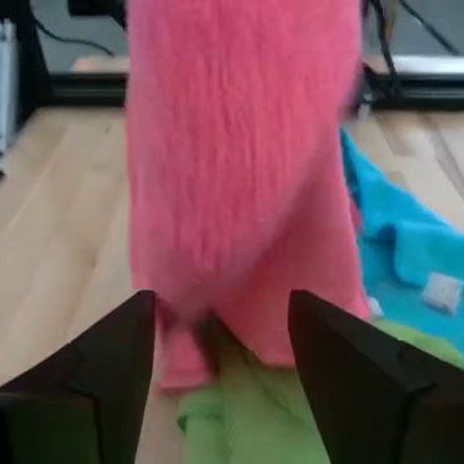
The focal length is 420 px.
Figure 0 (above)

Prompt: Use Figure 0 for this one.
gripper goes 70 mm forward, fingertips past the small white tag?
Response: no

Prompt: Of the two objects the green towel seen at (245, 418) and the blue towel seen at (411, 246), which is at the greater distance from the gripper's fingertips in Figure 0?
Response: the blue towel

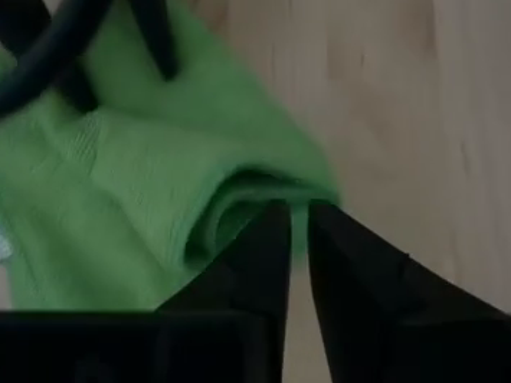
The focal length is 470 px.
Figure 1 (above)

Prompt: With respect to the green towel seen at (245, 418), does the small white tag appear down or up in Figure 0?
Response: up

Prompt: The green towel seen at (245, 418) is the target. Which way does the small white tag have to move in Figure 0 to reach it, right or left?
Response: left

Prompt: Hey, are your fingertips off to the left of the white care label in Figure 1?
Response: no

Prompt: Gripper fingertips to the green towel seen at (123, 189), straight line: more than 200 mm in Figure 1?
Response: no

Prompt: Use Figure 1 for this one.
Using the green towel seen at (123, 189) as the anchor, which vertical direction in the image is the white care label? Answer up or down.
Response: down

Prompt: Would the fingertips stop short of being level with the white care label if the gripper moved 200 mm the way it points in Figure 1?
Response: no

